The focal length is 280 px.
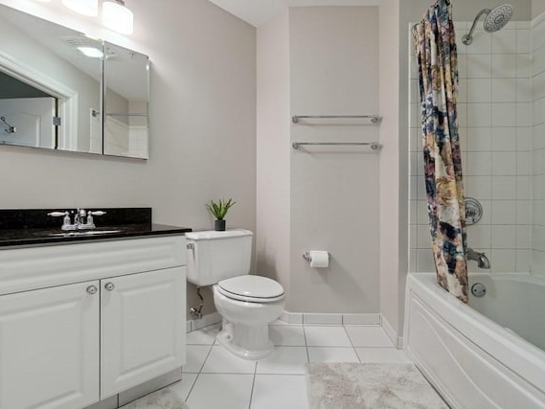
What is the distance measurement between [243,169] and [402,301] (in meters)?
1.56

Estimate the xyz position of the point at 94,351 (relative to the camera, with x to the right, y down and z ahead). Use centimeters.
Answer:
(-76, 62, 119)

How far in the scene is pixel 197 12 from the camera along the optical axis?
2085 mm

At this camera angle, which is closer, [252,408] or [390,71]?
[252,408]

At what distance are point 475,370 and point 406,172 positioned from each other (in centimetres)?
116

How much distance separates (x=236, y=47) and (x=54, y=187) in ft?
5.57

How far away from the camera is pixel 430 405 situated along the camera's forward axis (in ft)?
4.24

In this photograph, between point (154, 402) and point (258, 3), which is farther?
point (258, 3)

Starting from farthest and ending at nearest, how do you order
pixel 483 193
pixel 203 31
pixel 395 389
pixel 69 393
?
pixel 203 31
pixel 483 193
pixel 395 389
pixel 69 393

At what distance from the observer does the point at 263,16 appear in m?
2.30

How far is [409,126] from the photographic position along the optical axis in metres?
1.82

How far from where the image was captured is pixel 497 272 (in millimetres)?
1787

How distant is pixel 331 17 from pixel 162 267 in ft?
7.20

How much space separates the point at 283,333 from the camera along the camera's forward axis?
2022mm

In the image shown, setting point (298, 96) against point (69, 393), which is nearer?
point (69, 393)

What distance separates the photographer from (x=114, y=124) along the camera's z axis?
1.71m

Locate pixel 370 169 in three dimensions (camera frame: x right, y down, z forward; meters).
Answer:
(0.78, -0.28, 2.16)

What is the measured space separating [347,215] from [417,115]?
2.83ft

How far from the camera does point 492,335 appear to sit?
102cm

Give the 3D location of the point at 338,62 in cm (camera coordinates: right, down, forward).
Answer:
(53, -112, 216)

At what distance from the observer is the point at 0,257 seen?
1.02 meters

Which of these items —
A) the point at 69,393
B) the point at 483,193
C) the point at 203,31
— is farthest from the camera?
the point at 203,31

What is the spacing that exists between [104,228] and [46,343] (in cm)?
60
